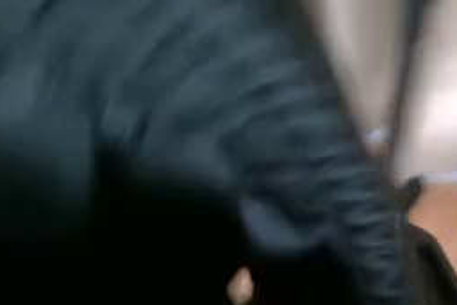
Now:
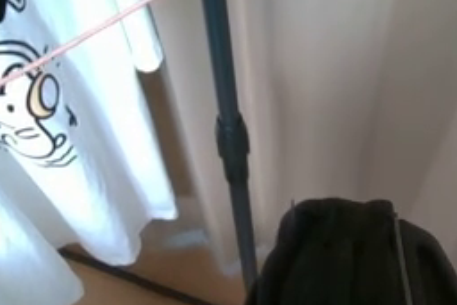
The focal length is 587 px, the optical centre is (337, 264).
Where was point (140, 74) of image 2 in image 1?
out of view
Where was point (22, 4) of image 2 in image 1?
out of view
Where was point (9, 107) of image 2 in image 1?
out of view
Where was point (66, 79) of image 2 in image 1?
out of view
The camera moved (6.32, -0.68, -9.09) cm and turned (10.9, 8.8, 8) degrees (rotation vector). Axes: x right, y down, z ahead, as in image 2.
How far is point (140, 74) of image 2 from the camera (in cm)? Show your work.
In image 1: out of view, so can't triangulate
Estimated depth: about 82.8 cm
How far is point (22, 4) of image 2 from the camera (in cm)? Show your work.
In image 1: out of view, so can't triangulate
Estimated depth: about 62.3 cm
